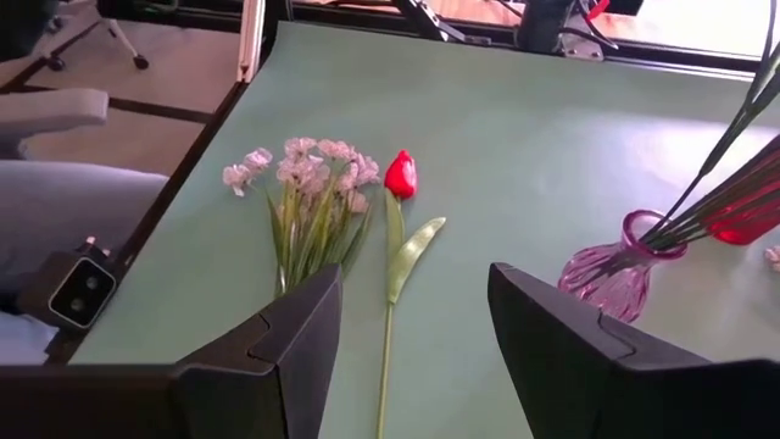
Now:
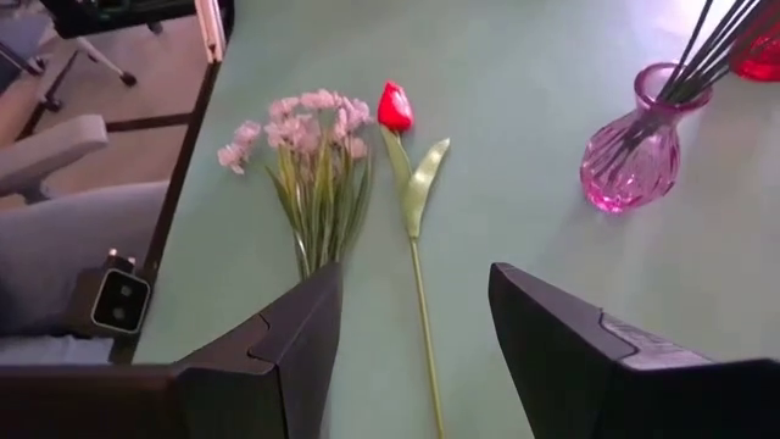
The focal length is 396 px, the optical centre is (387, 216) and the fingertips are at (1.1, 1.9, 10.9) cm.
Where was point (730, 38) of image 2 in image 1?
[711, 212]
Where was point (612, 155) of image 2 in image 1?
[590, 276]
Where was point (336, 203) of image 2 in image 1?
[326, 250]
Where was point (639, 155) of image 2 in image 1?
[614, 283]
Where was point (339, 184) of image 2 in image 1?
[333, 233]
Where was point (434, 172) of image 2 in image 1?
[425, 246]
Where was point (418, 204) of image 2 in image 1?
[404, 272]
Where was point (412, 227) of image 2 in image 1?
[392, 292]
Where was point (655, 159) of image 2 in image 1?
[627, 290]
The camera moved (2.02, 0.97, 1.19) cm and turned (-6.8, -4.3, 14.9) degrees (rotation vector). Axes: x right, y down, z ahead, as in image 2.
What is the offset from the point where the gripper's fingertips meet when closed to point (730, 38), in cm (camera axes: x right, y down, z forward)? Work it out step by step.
Same point in image 1: (711, 212)
Lens distortion: small
With the camera's turn undone = (711, 212) rotated by (6.8, 4.3, -14.9) degrees = (752, 68)
Parallax in y = 68 − 38 = 30 px
Pixels from centre = 68 − 216 = -148 px
Depth = (focal length × move down − pixels from centre × move ahead) ÷ parallax = (396 × 0.97 − (-148) × 1.19) ÷ 30 = (384.12 − (-176.12)) ÷ 30 = 560.24 ÷ 30 = 18.7 cm
Right of the camera ≈ 16.4 cm
Down from the camera ≈ -8.5 cm
Offset = (right, down, depth) − fingertips = (16.4, -8.5, 18.7) − (1.1, 1.9, 10.9) = (15.3, -10.4, 7.8) cm
Between the fingers? no
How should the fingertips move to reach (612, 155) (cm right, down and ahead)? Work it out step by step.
Same point in image 1: (590, 276)
Lens distortion: small
With the camera's turn undone = (590, 276) rotated by (6.8, 4.3, -14.9) degrees = (631, 170)
Parallax in x = 631 − 612 = 19 px
Pixels from centre = 631 − 387 = 244 px
Depth = (focal length × move right − pixels from centre × move ahead) ÷ parallax = (396 × 2.02 − 244 × 1.19) ÷ 19 = (799.92 − 290.36) ÷ 19 = 509.56 ÷ 19 = 26.8 cm
Right of the camera ≈ 15.4 cm
Down from the camera ≈ -4.2 cm
Offset = (right, down, depth) − fingertips = (15.4, -4.2, 26.8) − (1.1, 1.9, 10.9) = (14.3, -6.1, 15.9) cm
Between the fingers? no
